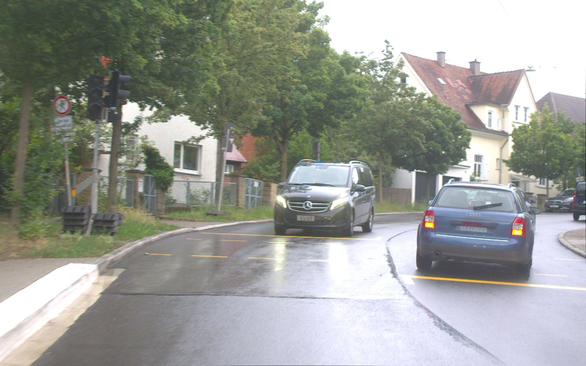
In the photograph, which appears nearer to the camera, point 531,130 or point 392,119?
point 392,119

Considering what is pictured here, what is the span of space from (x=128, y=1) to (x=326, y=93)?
67.4 feet

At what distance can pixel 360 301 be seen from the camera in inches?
464

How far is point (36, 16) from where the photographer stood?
49.8 feet

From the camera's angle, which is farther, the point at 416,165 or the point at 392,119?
the point at 416,165

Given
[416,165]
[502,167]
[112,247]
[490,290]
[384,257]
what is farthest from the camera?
[502,167]

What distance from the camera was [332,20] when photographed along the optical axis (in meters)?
38.2

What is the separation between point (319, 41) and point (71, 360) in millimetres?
30355

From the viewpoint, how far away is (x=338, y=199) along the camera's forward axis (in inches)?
975

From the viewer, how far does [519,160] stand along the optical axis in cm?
6739

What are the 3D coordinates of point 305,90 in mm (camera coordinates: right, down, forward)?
(531, -3153, 37280)

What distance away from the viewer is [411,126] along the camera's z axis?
4910 cm

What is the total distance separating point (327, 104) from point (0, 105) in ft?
46.2

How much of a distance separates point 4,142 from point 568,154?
44.7 meters

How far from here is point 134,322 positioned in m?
9.92

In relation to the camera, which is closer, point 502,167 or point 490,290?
point 490,290

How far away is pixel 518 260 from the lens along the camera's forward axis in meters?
14.8

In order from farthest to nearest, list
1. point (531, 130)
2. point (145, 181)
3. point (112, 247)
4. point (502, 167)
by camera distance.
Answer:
point (502, 167) → point (531, 130) → point (145, 181) → point (112, 247)

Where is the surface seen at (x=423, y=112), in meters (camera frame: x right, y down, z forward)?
(6.25, -3.13, 49.45)

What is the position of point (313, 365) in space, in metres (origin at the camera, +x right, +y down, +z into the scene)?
(0.18, 1.43, 8.07)

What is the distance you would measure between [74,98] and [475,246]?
10.5m

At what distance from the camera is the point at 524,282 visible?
15155mm

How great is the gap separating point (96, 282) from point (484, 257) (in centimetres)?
557
